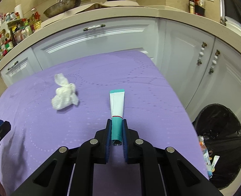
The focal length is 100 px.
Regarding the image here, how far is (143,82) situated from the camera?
7.61 inches

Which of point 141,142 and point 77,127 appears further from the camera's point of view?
point 77,127

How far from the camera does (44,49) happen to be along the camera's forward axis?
41.0cm

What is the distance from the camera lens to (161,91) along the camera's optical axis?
176mm

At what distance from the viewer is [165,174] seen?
0.050 m

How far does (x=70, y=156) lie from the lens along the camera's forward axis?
0.060 metres

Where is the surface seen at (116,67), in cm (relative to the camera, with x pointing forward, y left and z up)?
(23.7, 0.9, 7.3)

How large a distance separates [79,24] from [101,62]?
350mm

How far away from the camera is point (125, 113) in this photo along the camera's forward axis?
0.148m

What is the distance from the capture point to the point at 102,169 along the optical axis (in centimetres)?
9.6

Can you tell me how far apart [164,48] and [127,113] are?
0.627 metres

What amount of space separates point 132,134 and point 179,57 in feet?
1.872

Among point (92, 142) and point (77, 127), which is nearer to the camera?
point (92, 142)

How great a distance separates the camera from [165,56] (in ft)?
1.969

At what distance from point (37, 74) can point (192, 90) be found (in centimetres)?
74.3

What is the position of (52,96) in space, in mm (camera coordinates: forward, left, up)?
(193, 154, 4)

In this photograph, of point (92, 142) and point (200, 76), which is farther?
point (200, 76)

